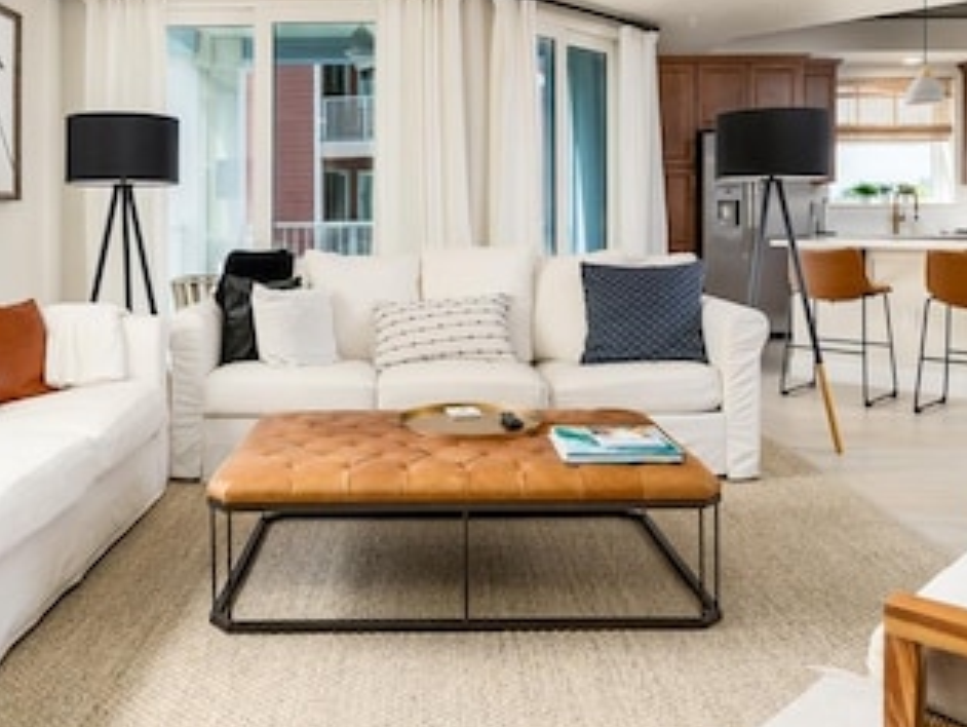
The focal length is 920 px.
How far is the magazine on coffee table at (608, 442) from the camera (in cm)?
248.4
